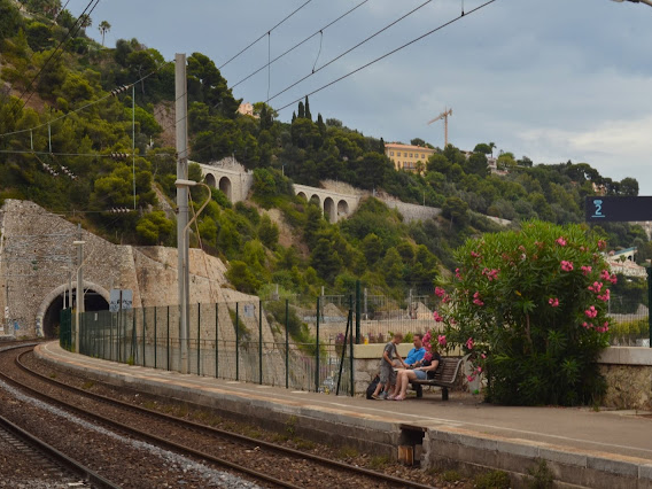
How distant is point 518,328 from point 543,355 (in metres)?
0.63

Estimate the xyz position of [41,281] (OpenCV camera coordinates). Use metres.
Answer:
(-23.19, 3.05, 69.94)

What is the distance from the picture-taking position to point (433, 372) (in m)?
15.2

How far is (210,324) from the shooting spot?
81.3 ft

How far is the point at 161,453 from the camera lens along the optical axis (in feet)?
38.8

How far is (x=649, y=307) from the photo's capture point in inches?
488

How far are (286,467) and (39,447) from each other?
4183 mm

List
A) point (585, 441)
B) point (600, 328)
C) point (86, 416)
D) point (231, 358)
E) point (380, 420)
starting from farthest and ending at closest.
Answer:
point (231, 358) > point (86, 416) > point (600, 328) > point (380, 420) > point (585, 441)

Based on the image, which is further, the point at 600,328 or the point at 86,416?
the point at 86,416

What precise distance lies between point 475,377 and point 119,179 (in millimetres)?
66200

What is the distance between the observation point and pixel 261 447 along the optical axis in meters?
12.3

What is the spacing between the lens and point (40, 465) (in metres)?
11.1

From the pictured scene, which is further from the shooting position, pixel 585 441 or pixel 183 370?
pixel 183 370

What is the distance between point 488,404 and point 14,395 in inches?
516

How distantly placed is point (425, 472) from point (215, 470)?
8.60 feet

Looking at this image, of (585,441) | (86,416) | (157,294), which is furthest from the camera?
(157,294)

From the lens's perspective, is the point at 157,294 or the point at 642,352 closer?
the point at 642,352

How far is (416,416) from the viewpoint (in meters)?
11.8

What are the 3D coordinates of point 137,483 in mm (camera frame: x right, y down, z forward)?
(-2122, 2690, 9615)

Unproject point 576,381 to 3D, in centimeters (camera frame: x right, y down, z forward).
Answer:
(381, 208, 1290)

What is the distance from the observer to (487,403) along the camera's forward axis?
13942 mm

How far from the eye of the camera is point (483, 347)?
543 inches

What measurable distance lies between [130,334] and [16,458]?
21.0 metres
